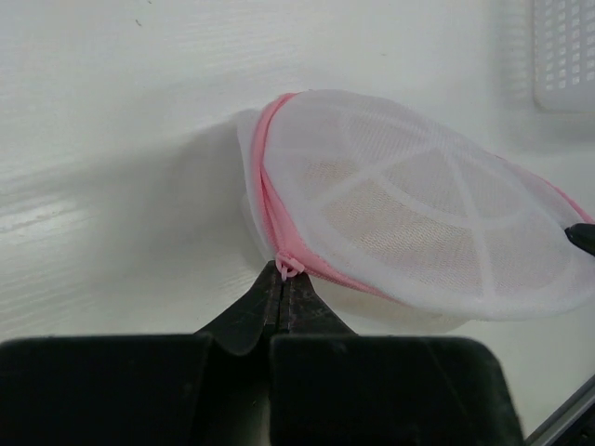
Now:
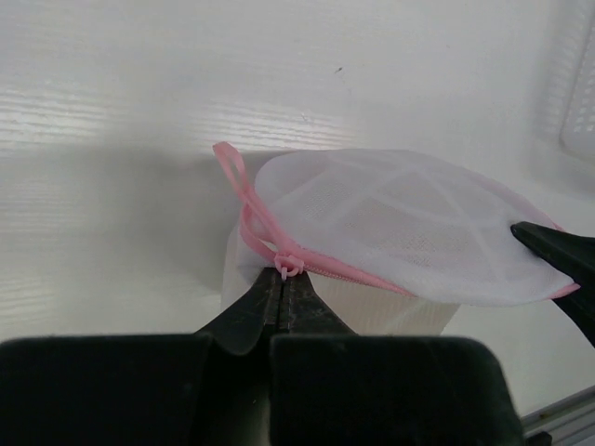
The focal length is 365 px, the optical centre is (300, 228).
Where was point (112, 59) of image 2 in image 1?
[19, 213]
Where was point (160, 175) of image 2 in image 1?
[114, 308]
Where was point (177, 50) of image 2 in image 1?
[87, 175]
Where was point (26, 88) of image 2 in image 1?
out of view
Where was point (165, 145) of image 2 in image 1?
[109, 276]
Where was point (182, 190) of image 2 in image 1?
[143, 314]
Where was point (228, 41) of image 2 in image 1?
[140, 143]
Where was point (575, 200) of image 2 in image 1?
[568, 155]
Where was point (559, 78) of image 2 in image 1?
[514, 39]
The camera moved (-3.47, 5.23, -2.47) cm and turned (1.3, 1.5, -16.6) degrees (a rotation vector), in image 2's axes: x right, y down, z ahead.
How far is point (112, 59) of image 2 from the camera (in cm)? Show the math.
Match in image 1: (19, 213)
Lens distortion: small
Without the rotation = (19, 213) rotated by (-1.3, -1.5, 16.6) degrees = (20, 139)
Parallax in x = 20 - 112 = -92 px
Pixels from centre = 20 - 300 = -280 px
Depth = (focal length * move right - pixels from centre * move ahead) / parallax = (365 * (-3.47) - (-280) * (-2.47)) / (-92) = (-1266.55 - 691.6) / (-92) = -1958.15 / (-92) = 21.3 cm
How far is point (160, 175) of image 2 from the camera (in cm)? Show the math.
Match in image 1: (114, 308)
Lens distortion: small
Without the rotation = (114, 308) rotated by (-1.3, -1.5, 16.6) degrees = (85, 259)
Parallax in y = 259 - 175 = 84 px
Pixels from centre = 259 - 228 = 31 px
Depth = (focal length * move down - pixels from centre * move ahead) / parallax = (365 * 5.23 - 31 * (-2.47)) / 84 = (1908.95 - (-76.57)) / 84 = 1985.52 / 84 = 23.6 cm
